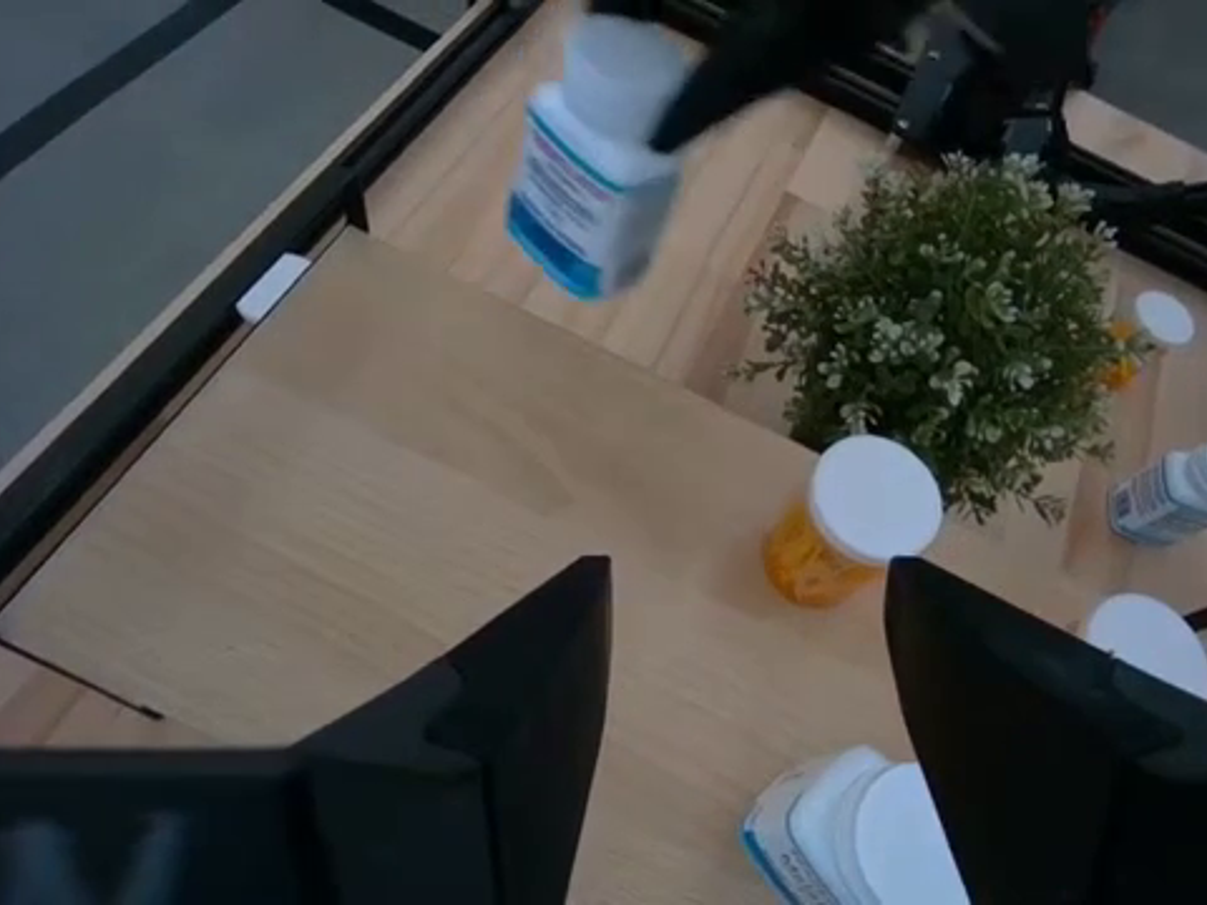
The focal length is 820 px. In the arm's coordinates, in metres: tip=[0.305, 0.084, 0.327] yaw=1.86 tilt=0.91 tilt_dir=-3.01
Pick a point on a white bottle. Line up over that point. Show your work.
White bottle: pixel (584, 164)
Going straight down, the gripper lands at: (604, 811)
Offset right in the image ≈ -0.030 m
Offset up in the image ≈ 0.172 m
Image right, in the arm's axes = (cos(yaw), sin(yaw)) = (cos(1.86), sin(1.86)) = (-0.285, 0.958)
Image up, in the arm's axes = (-sin(yaw), cos(yaw)) = (-0.958, -0.285)
Move = offset right × image right + offset up × image up = -0.030 × (-0.285, 0.958) + 0.172 × (-0.958, -0.285) = (-0.156, -0.078) m
Target = tip + move = (0.305, 0.084) + (-0.156, -0.078) = (0.149, 0.006) m
Distance to move = √((-0.156)² + (-0.078)²) = 0.174 m
Lined up to begin with (within 0.02 m)? 0.174 ≥ 0.02, so no
